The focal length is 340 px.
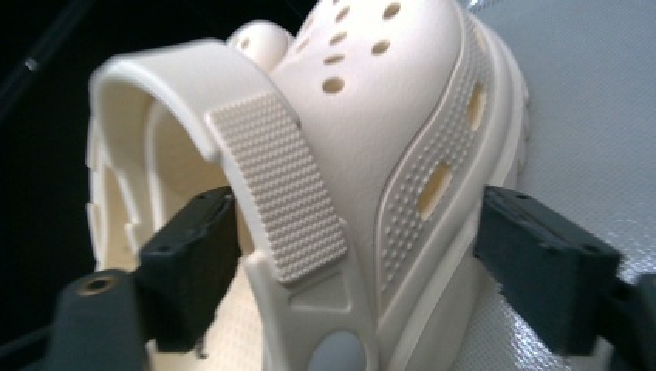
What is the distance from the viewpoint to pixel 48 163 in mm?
781

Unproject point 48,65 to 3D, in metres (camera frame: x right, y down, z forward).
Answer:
(-0.596, -0.259, 0.715)

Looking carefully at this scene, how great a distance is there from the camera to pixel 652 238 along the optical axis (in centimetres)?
21.0

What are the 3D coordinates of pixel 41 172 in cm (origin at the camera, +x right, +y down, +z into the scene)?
(-66.5, -3.3, 77.5)

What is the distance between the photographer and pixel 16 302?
757 millimetres

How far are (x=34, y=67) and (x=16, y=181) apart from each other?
10.24 inches

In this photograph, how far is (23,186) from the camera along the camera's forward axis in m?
0.762

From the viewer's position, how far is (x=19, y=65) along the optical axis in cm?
69.8

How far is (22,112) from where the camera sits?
0.730 m

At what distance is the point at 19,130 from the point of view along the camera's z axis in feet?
2.420

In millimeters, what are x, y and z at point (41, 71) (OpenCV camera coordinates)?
(-614, -246, 716)

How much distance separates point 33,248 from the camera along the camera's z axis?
0.780 m

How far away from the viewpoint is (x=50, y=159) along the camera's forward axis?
2.562ft

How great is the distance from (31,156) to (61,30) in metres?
0.294
